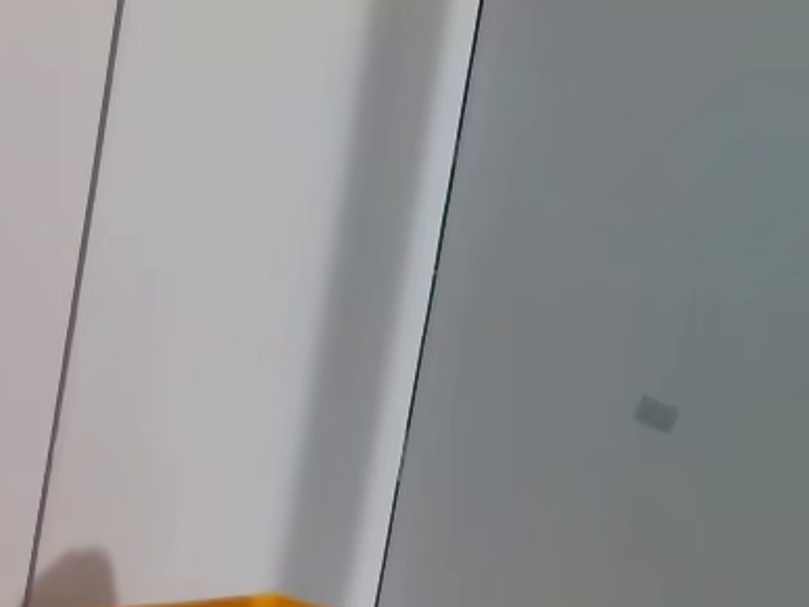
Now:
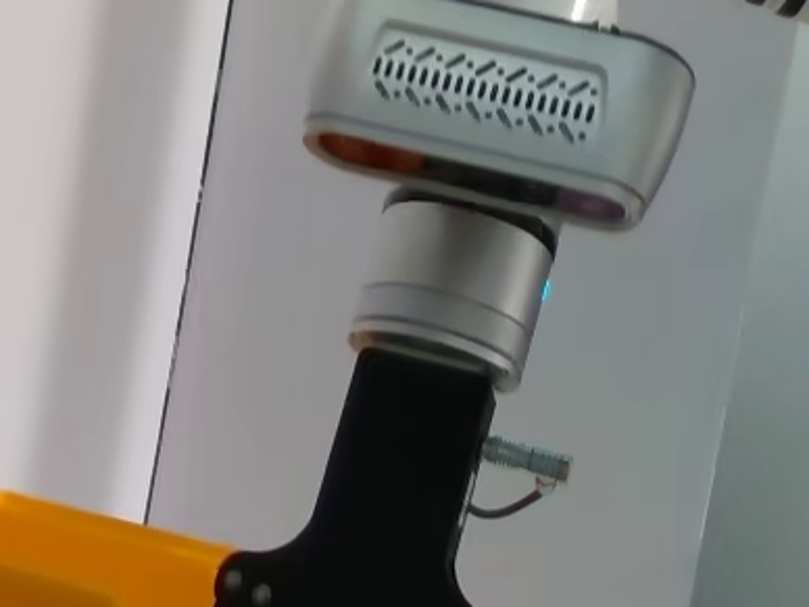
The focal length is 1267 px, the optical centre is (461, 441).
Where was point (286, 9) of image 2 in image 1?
[506, 137]
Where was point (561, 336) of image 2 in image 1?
[765, 436]
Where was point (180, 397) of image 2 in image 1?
[408, 488]
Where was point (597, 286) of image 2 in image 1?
[799, 389]
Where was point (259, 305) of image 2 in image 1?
[480, 406]
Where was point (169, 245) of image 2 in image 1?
[401, 353]
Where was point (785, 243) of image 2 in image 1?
out of view
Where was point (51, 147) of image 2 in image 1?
[307, 283]
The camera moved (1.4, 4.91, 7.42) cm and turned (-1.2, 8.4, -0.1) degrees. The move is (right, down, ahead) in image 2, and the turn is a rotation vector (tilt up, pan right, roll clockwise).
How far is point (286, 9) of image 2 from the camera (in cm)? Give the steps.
Same point in image 1: (506, 137)
Lens distortion: small
With the camera's turn undone = (506, 137) rotated by (1.2, -8.4, 0.1) degrees = (320, 107)
Shift in y = 107 - 9 = 98 px
Pixels from centre = 107 - 441 = -334 px
Depth = (focal length * move down - pixels from centre * move ahead) / shift = (1267 * 4.91 - (-334) * 7.42) / 98 = (6220.97 - (-2478.28)) / 98 = 8699.25 / 98 = 88.8 cm
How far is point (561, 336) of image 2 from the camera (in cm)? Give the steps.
Same point in image 1: (765, 436)
Lens distortion: small
With the camera's turn undone = (765, 436) rotated by (1.2, -8.4, 0.1) degrees = (574, 410)
Shift in y = 410 - 336 = 74 px
Pixels from centre = 410 - 441 = -31 px
Depth = (focal length * move down - pixels from centre * move ahead) / shift = (1267 * 4.91 - (-31) * 7.42) / 74 = (6220.97 - (-230.02)) / 74 = 6450.99 / 74 = 87.2 cm
